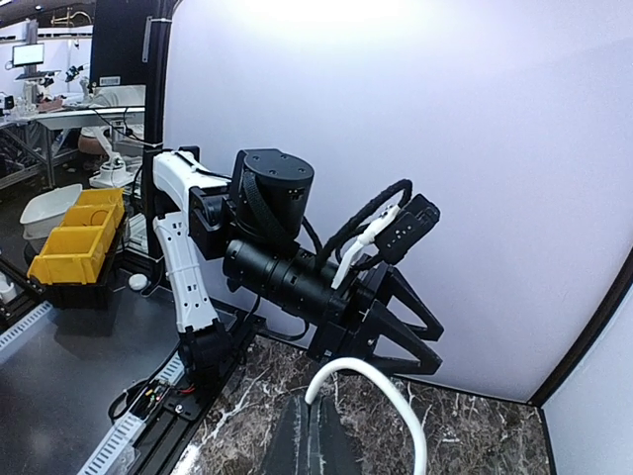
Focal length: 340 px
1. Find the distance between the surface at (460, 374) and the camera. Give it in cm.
69 cm
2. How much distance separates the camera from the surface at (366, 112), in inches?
21 in
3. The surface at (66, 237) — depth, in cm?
66 cm
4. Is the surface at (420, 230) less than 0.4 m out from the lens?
yes
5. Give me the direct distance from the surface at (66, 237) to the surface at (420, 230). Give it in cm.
77 cm
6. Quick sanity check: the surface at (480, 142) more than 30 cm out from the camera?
yes
